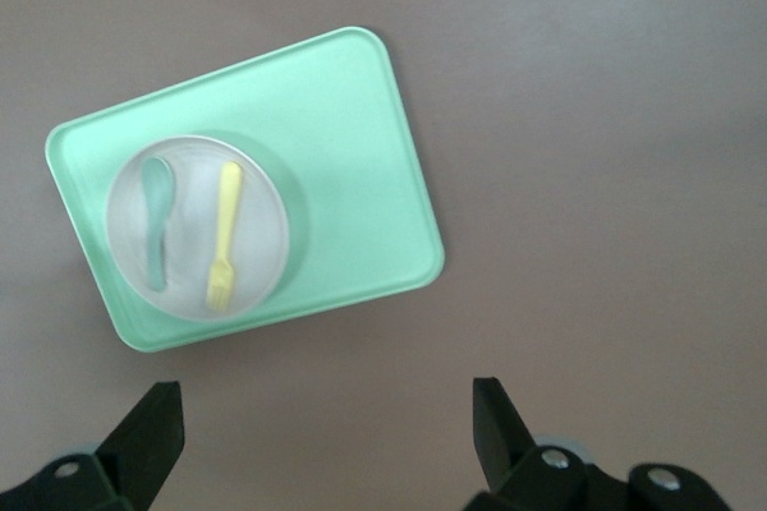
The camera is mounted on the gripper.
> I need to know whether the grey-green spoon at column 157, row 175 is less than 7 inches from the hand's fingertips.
no
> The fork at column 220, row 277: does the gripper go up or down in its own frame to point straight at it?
down
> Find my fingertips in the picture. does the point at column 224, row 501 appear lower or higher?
lower
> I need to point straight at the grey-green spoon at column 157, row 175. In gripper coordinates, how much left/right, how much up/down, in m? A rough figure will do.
left: 0.20 metres, then up: 0.05 metres
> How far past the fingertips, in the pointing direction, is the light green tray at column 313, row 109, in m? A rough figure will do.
approx. 0.34 metres
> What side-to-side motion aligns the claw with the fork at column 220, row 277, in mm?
left: 137 millimetres
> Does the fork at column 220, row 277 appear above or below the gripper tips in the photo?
above
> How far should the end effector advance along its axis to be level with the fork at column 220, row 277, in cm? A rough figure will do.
approx. 36 centimetres
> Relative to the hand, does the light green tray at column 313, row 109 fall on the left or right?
left
